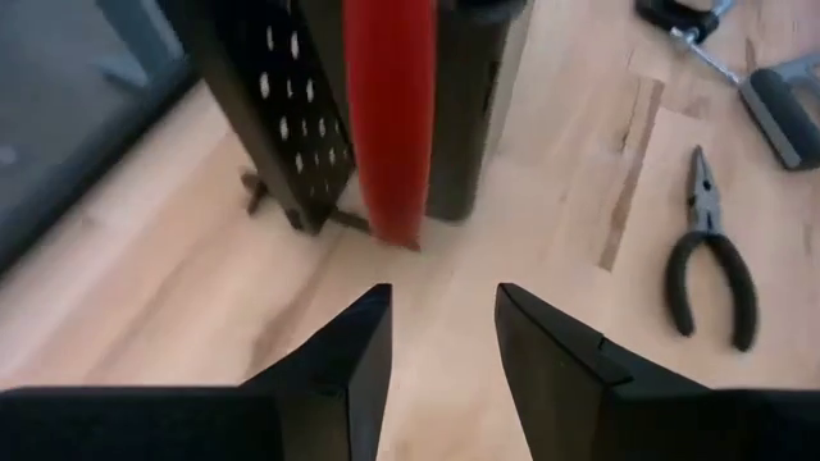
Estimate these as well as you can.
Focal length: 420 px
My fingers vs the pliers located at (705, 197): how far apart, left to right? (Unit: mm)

right: 197

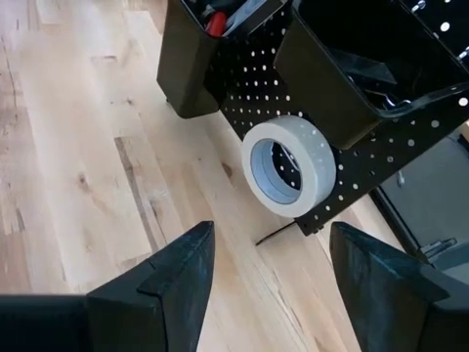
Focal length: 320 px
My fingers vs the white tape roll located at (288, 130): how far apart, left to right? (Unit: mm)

right: 37

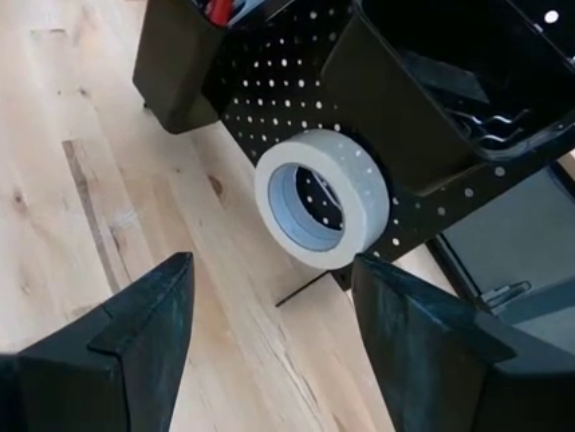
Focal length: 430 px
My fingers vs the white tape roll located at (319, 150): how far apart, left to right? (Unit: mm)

right: 54

